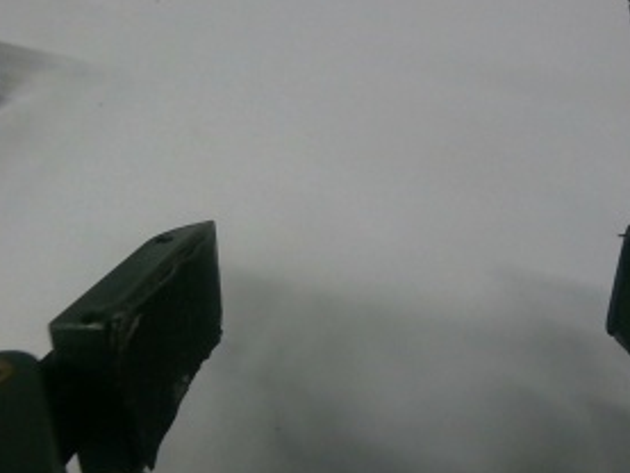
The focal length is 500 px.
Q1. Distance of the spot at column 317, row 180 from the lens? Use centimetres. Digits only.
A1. 15.8

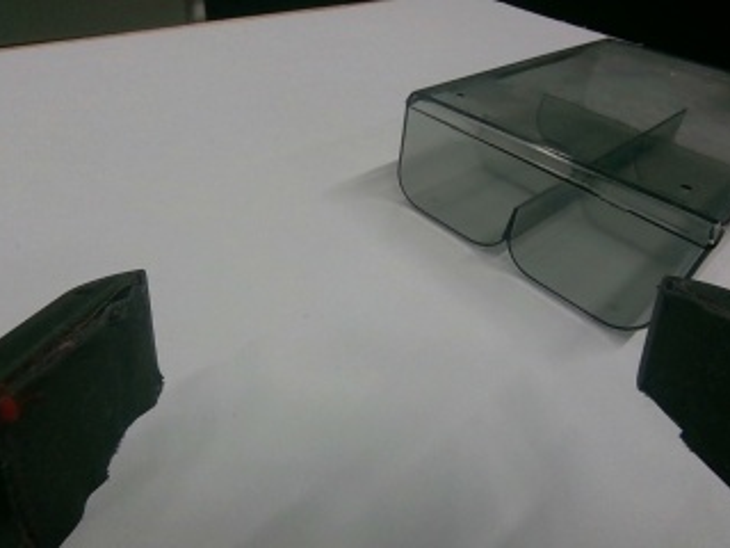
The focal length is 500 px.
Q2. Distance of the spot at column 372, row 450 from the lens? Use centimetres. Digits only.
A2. 13.5

